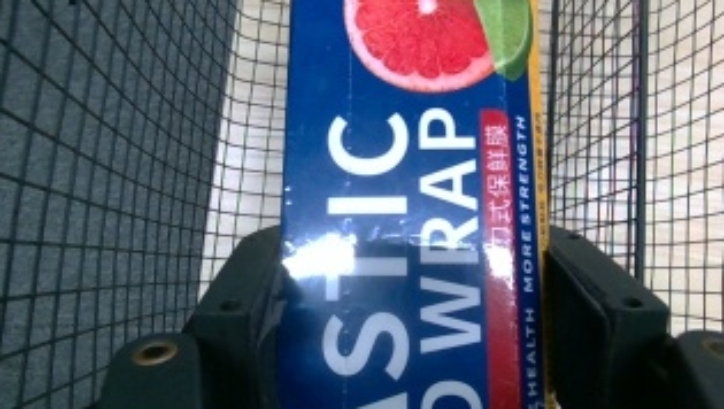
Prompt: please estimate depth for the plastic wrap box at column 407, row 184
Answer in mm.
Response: 87

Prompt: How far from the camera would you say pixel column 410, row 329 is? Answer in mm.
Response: 81

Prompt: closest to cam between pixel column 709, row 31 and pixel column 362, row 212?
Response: pixel column 362, row 212

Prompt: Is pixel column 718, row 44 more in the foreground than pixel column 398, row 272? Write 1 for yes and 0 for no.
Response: 0

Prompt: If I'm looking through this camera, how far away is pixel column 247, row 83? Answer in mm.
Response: 331

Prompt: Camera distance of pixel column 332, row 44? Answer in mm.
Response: 92

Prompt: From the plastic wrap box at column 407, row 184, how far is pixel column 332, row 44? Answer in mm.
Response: 29

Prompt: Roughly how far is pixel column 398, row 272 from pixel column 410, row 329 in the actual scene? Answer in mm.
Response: 10

